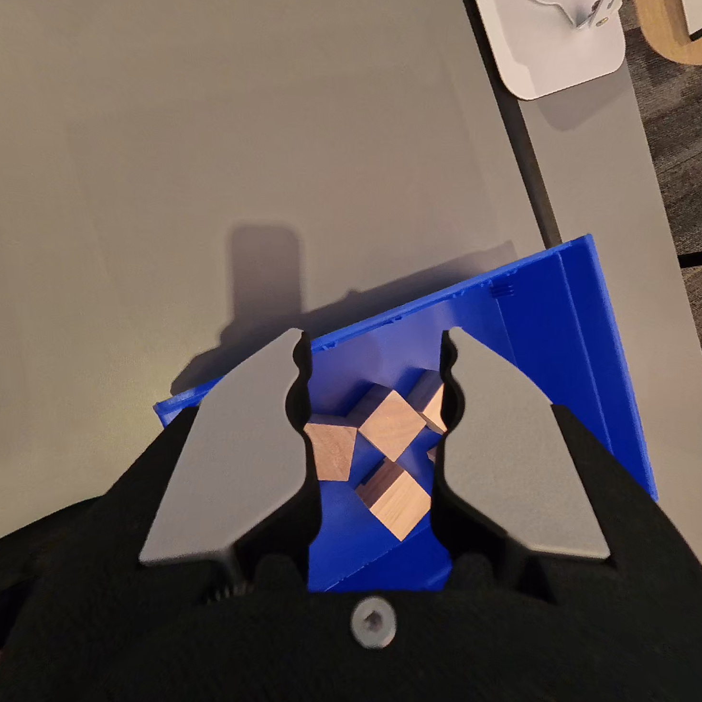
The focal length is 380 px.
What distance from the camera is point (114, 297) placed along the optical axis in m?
0.266

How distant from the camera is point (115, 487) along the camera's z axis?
0.077m

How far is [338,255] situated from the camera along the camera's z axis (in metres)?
0.306

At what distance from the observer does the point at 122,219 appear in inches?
10.44

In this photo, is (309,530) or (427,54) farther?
(427,54)

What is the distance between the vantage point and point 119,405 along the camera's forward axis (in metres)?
0.269

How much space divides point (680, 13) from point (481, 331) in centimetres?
23.6

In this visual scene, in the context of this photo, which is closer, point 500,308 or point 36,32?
point 36,32

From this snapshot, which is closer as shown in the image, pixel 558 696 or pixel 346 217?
pixel 558 696

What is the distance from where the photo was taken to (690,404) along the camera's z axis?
433mm

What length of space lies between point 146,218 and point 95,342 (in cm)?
8.8

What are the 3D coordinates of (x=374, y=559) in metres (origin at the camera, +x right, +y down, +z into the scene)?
(0.022, 0.175, 0.322)

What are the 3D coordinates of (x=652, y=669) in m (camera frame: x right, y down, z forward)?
(0.039, 0.041, 0.046)

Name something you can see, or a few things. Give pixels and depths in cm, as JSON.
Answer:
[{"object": "grey table", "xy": [169, 94], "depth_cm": 26.9}]

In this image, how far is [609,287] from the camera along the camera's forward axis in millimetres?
388

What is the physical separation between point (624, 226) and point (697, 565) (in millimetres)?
443

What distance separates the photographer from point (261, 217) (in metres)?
0.289
